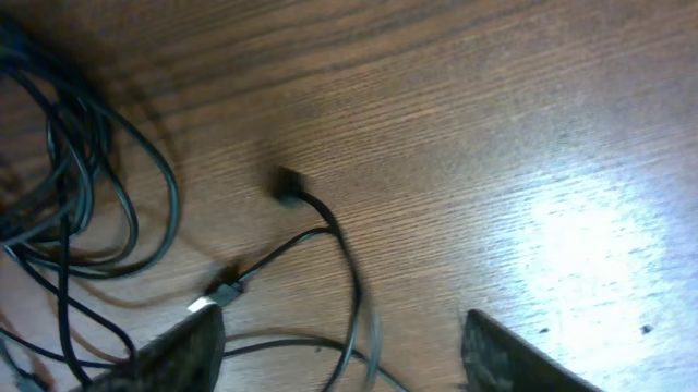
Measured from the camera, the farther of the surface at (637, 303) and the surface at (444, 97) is the surface at (637, 303).
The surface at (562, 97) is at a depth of 6 in.
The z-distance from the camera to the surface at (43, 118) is 7 in.
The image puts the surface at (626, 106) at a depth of 6 in.
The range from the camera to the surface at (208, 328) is 3 in.
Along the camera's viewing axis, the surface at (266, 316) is 8 in out.
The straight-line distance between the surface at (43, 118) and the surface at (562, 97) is 9 in.
